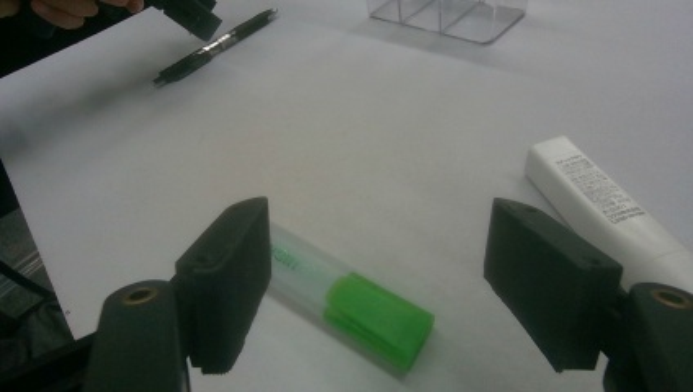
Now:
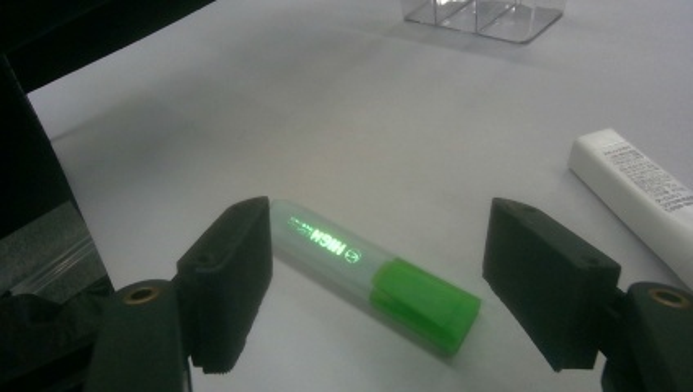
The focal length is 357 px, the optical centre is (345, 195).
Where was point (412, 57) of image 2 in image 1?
[377, 57]
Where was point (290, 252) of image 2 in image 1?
hidden
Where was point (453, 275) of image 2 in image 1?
[409, 287]
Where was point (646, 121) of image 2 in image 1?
[600, 126]
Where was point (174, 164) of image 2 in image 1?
[128, 170]
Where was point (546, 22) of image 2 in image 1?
[508, 22]
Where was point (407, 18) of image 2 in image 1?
[373, 15]
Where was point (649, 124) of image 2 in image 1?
[603, 130]
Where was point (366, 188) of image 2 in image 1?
[326, 196]
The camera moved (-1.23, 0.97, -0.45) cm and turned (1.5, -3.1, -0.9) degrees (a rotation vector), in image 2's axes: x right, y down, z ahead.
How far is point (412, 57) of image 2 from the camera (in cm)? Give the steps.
Same point in image 1: (377, 57)
Lens distortion: small
With the camera's turn undone = (377, 57) rotated by (-1.5, 3.1, 0.9) degrees = (398, 67)
Parallax in x = 398 - 412 = -14 px
Pixels from centre = 398 - 345 = 53 px
Depth = (focal length · move right - pixels from centre · move ahead) / parallax = (357 · (-1.23) - 53 · (-0.45)) / (-14) = (-439.11 - (-23.85)) / (-14) = -415.26 / (-14) = 29.7 cm
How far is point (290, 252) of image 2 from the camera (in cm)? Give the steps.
Same point in image 1: hidden, so can't triangulate
Depth by eye ≈ 18.7 cm
